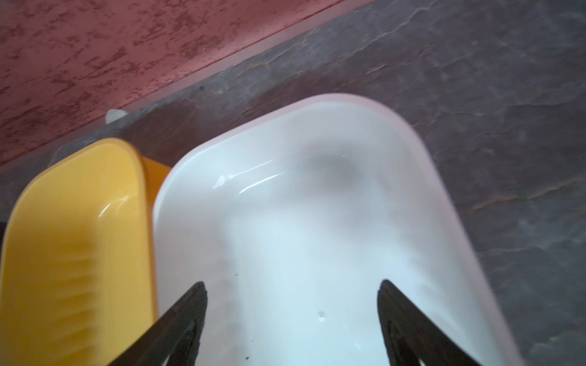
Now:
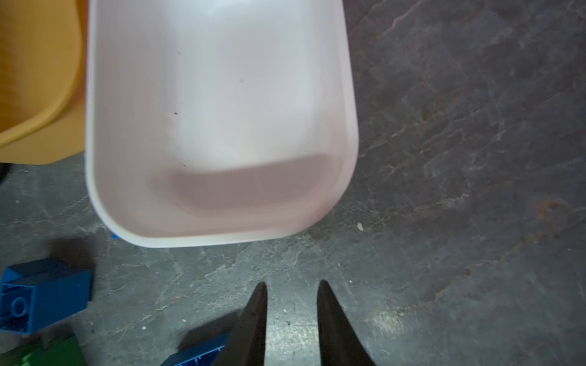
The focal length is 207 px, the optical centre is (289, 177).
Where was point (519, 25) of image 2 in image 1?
out of view
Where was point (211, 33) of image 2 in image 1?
[289, 339]
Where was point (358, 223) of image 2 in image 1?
out of view
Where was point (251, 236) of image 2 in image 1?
out of view
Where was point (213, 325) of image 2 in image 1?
out of view
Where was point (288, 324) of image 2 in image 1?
out of view
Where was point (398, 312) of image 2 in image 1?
out of view
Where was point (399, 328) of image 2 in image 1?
out of view
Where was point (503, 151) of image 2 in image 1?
out of view
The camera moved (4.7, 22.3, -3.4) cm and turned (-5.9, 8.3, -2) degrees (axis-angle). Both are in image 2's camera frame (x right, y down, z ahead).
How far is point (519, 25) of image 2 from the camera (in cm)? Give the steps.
Match in image 1: out of view, so can't triangulate
Depth by eye ≈ 16.2 cm
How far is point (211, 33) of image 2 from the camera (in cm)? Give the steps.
Match in image 1: (289, 339)
Lens distortion: small, but non-square pixels can throw off triangulation
Depth by eye ≈ 19.4 cm
